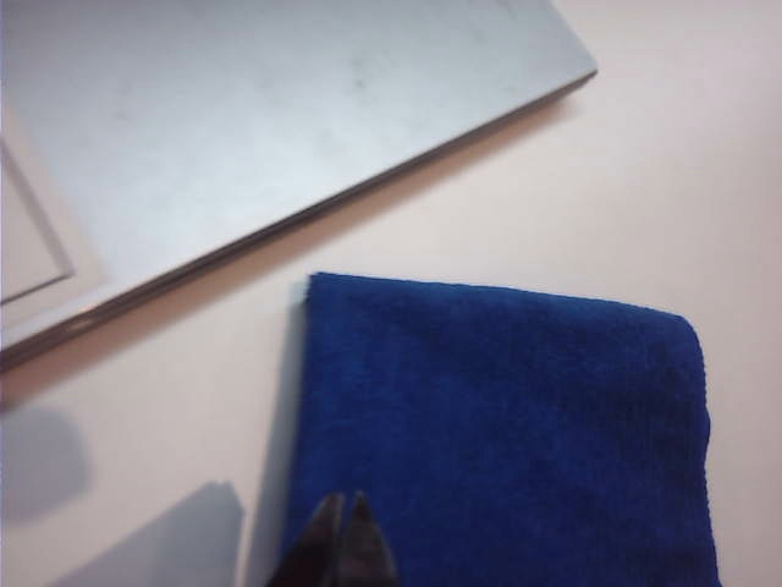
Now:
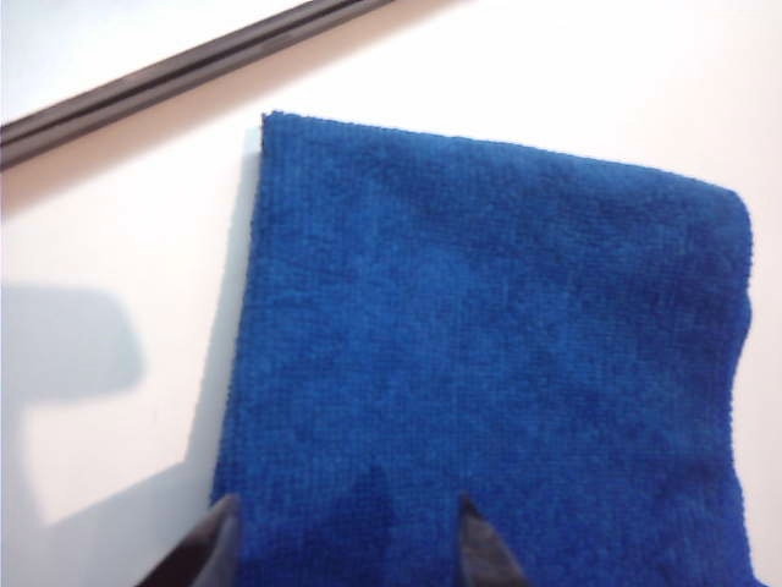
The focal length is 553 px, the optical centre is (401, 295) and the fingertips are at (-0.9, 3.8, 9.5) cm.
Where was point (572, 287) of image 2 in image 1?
[559, 402]
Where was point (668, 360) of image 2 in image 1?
[649, 460]
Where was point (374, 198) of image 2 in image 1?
[394, 338]
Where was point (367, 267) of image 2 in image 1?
[391, 395]
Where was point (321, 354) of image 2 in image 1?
[359, 471]
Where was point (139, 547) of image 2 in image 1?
out of view
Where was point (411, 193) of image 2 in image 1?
[423, 332]
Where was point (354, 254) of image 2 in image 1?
[381, 386]
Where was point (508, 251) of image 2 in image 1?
[504, 374]
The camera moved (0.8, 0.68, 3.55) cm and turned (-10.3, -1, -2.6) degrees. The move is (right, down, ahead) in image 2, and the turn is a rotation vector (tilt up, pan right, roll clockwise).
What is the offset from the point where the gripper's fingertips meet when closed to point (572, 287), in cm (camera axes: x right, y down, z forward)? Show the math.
Same point in image 1: (559, 402)
Lens distortion: small, but the shift is too small to rely on once the turn is undone
Depth by eye ≈ 16.3 cm
Right of the camera = (x - centre x) × depth / focal length = (572 - 401) × 16.3 / 553 = 5.0 cm
Down from the camera = (y - centre y) × depth / focal length = (287 - 295) × 16.3 / 553 = -0.2 cm
From the fingertips = (right, down, depth) - fingertips = (5.0, -0.2, 16.3) - (-0.9, 3.8, 9.5) = (5.9, -4.0, 6.8) cm
If I closed now, would that point be between the fingertips? no
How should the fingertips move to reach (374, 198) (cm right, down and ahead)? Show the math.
Same point in image 1: (394, 338)
Lens distortion: small
With the camera's turn undone = (394, 338) rotated by (10.3, 1, 2.6) degrees = (404, 238)
Shift in y = 238 - 198 = 40 px
Pixels from centre = 238 - 295 = -57 px
Depth = (focal length × move down - pixels from centre × move ahead) / shift = (553 × 0.68 - (-57) × 3.55) / 40 = (376.04 - (-202.35)) / 40 = 578.39 / 40 = 14.5 cm
Right of the camera = (x - centre x) × depth / focal length = (374 - 401) × 14.5 / 553 = -0.7 cm
Down from the camera = (y - centre y) × depth / focal length = (198 - 295) × 14.5 / 553 = -2.5 cm
From the fingertips = (right, down, depth) - fingertips = (-0.7, -2.5, 14.5) - (-0.9, 3.8, 9.5) = (0.2, -6.3, 5.0) cm
If I closed now, would that point be between the fingertips? no
